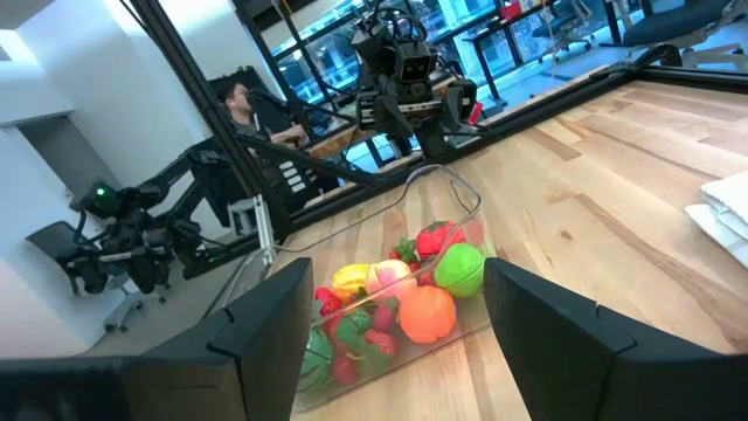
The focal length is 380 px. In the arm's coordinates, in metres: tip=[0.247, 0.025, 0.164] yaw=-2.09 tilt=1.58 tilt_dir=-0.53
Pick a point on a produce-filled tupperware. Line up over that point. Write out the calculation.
Produce-filled tupperware: at (365, 333)
Going straight down, the gripper lands: below the picture
Error right in the picture ≈ -0.081 m
Error up in the picture ≈ 0.163 m
Picture right, in the arm's axes = (cos(yaw), sin(yaw)) = (cos(-2.09), sin(-2.09)) = (-0.496, -0.868)
Picture up, in the arm's axes = (-sin(yaw), cos(yaw)) = (0.868, -0.496)
Move = error right × picture right + error up × picture up = -0.081 × (-0.496, -0.868) + 0.163 × (0.868, -0.496) = (0.182, -0.011) m
Goal = tip + move = (0.247, 0.025) + (0.182, -0.011) = (0.429, 0.014) m
Distance to move = √(0.182² + (-0.011)²) = 0.182 m
Lined up already (within 0.02 m)? 0.182 ≥ 0.02, so no
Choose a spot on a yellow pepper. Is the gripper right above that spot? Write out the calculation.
Yellow pepper: at (348, 278)
Going straight down, the gripper lands: below the picture
Error right in the picture ≈ -0.090 m
Error up in the picture ≈ 0.230 m
Picture right, in the arm's axes = (cos(yaw), sin(yaw)) = (cos(-2.09), sin(-2.09)) = (-0.496, -0.868)
Picture up, in the arm's axes = (-sin(yaw), cos(yaw)) = (0.868, -0.496)
Move = error right × picture right + error up × picture up = -0.090 × (-0.496, -0.868) + 0.230 × (0.868, -0.496) = (0.244, -0.036) m
Goal = tip + move = (0.247, 0.025) + (0.244, -0.036) = (0.491, -0.011) m
Distance to move = √(0.244² + (-0.036)²) = 0.247 m
Lined up (within 0.02 m)? 0.247 ≥ 0.02, so no
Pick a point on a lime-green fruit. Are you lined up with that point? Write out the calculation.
Lime-green fruit: at (458, 275)
Going straight down, the gripper lands: below the picture
Error right in the picture ≈ 0.009 m
Error up in the picture ≈ 0.172 m
Picture right, in the arm's axes = (cos(yaw), sin(yaw)) = (cos(-2.09), sin(-2.09)) = (-0.496, -0.868)
Picture up, in the arm's axes = (-sin(yaw), cos(yaw)) = (0.868, -0.496)
Move = error right × picture right + error up × picture up = 0.009 × (-0.496, -0.868) + 0.172 × (0.868, -0.496) = (0.145, -0.093) m
Goal = tip + move = (0.247, 0.025) + (0.145, -0.093) = (0.392, -0.068) m
Distance to move = √(0.145² + (-0.093)²) = 0.172 m
Lined up (within 0.02 m)? 0.172 ≥ 0.02, so no
